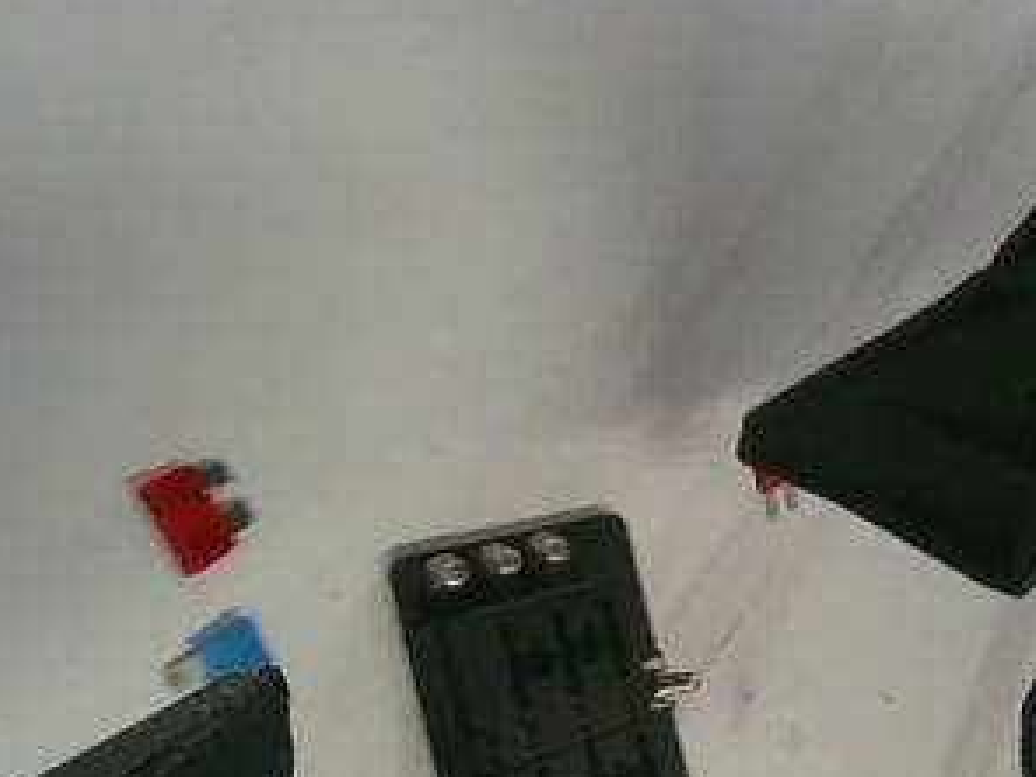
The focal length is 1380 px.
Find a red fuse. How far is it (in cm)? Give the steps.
Pixel: (201, 519)
Edge pixels: (173, 464), (224, 556)
Span in pixels = √((224 − 173)² + (556 − 464)²) = 105 px
Physical span ≈ 1.9 cm
Depth = focal length × physical span ÷ span in pixels = 1380 × 1.9 ÷ 105 = 25.0 cm
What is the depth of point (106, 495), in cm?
24.5
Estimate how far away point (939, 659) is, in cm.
43.4
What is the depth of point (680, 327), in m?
0.371
